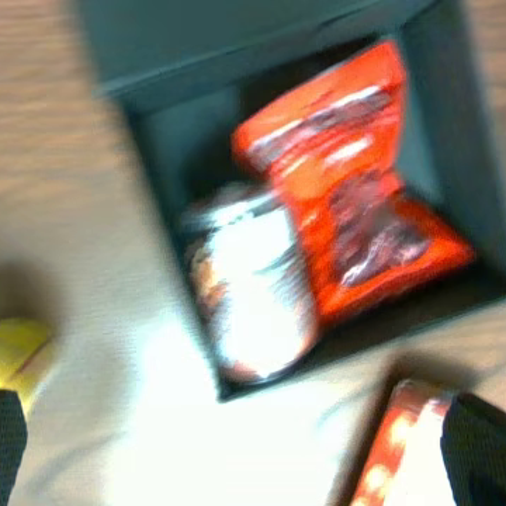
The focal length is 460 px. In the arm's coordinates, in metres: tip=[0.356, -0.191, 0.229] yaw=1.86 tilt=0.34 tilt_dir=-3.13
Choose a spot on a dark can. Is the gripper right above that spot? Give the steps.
Dark can: at (243, 255)
Spot straight below the gripper: (199, 273)
Gap right in the image ~ 0.024 m
Gap up in the image ~ 0.012 m
Image right, in the arm's axes = (cos(yaw), sin(yaw)) = (cos(1.86), sin(1.86)) = (-0.285, 0.958)
Image up, in the arm's axes = (-sin(yaw), cos(yaw)) = (-0.958, -0.285)
Move = gap right * image right + gap up * image up = 0.024 * (-0.285, 0.958) + 0.012 * (-0.958, -0.285) = (-0.018, 0.020) m
Goal = tip + move = (0.356, -0.191) + (-0.018, 0.020) = (0.338, -0.171) m
Length of the move = sqrt((-0.018)**2 + 0.020**2) = 0.027 m
Lined up (within 0.02 m)? 0.027 >= 0.02, so no
